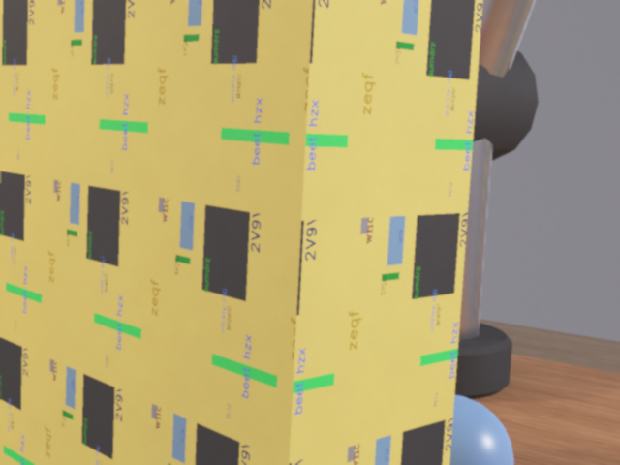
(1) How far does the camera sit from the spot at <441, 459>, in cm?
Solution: 24.0 cm
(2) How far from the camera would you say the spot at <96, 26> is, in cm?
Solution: 25.1 cm
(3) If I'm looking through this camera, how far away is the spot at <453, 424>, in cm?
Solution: 41.3 cm
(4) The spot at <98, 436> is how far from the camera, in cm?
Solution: 26.0 cm
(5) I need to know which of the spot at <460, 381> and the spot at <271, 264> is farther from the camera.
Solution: The spot at <460, 381>
